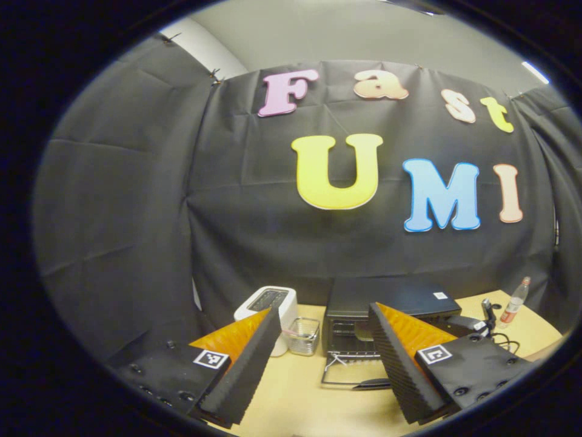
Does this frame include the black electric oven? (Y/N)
Y
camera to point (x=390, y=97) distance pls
60 cm
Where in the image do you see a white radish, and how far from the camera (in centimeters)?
no white radish in view
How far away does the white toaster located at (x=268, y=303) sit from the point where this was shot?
50 cm
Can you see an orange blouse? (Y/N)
N
